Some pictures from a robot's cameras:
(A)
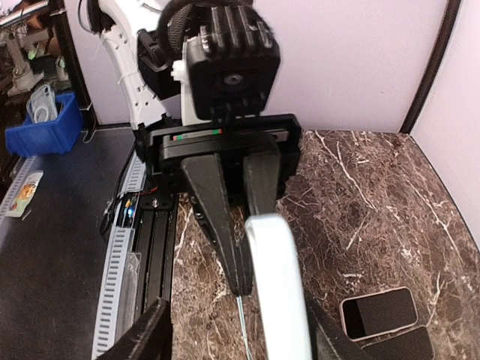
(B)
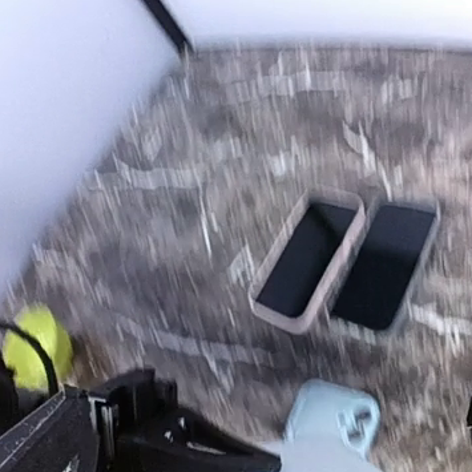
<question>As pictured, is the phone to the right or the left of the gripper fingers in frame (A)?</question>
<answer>right</answer>
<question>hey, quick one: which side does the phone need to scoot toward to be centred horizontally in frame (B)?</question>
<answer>left</answer>
